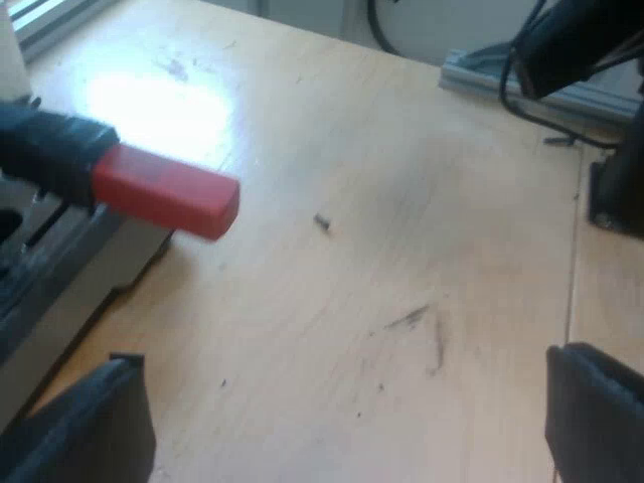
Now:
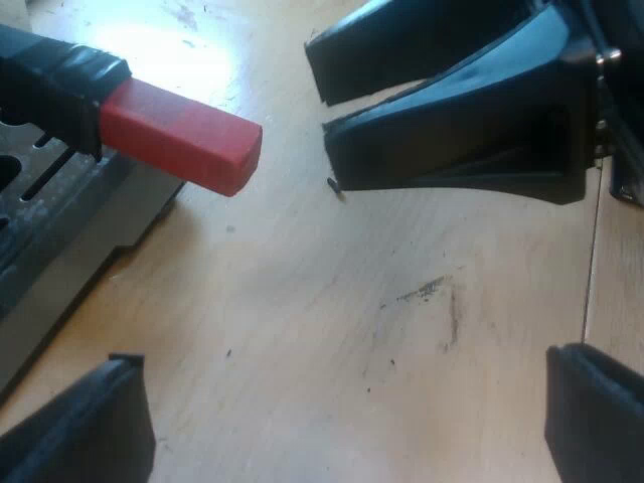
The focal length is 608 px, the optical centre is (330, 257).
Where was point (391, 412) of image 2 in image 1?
[381, 435]
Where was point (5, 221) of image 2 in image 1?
[6, 270]
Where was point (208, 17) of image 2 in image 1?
[199, 70]
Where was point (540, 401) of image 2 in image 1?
[525, 420]
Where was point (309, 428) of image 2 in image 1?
[302, 453]
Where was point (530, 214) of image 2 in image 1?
[510, 241]
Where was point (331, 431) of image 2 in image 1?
[323, 455]
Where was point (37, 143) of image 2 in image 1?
[36, 196]
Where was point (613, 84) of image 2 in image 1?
moved
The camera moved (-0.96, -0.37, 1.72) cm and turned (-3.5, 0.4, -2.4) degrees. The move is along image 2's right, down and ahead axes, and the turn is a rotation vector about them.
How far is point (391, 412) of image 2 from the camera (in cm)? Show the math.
Match in image 1: (381, 435)
Lens distortion: small
Without the rotation = (381, 435) rotated by (3.5, -0.4, 2.4) degrees = (369, 397)
Shift in x = 369 - 391 = -22 px
Pixels from centre = 369 - 330 = 39 px
Depth = (focal length * move right - pixels from centre * move ahead) / shift = (608 * (-0.96) - 39 * 1.72) / (-22) = (-583.68 - 67.08) / (-22) = -650.76 / (-22) = 29.6 cm
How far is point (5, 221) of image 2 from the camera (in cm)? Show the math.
Match in image 1: (6, 270)
Lens distortion: small
Without the rotation = (6, 270) rotated by (3.5, -0.4, 2.4) degrees = (1, 219)
Shift in x = 1 - 5 = -4 px, too small to triangulate
Depth ≈ 27.5 cm
